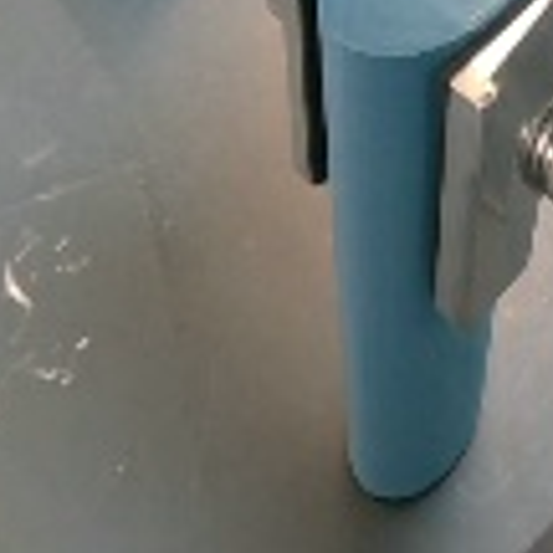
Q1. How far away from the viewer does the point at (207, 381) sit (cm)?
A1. 21.1 cm.

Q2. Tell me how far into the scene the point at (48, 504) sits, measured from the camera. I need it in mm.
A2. About 200 mm from the camera.

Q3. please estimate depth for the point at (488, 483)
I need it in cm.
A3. The depth is 19.0 cm.

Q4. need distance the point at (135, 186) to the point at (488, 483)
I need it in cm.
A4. Approximately 12.2 cm.

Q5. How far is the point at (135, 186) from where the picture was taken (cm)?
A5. About 24.5 cm.

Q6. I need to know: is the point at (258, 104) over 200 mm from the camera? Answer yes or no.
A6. yes

